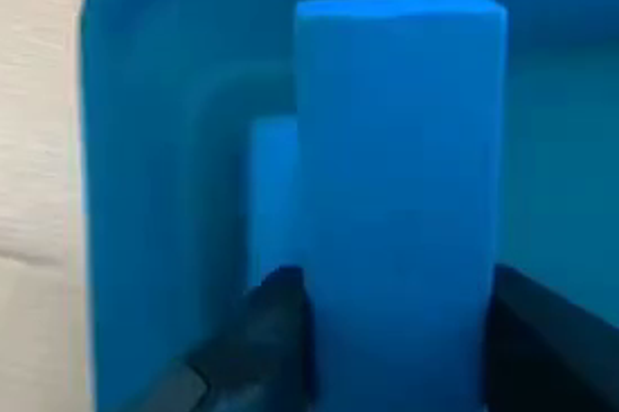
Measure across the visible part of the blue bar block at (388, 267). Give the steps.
Real span ~ 2.4 cm
Edge pixels: (304, 267), (491, 267)
Apparent span = 491 - 304 = 187 px
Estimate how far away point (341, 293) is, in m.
0.09
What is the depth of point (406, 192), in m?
0.09
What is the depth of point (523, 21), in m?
0.16
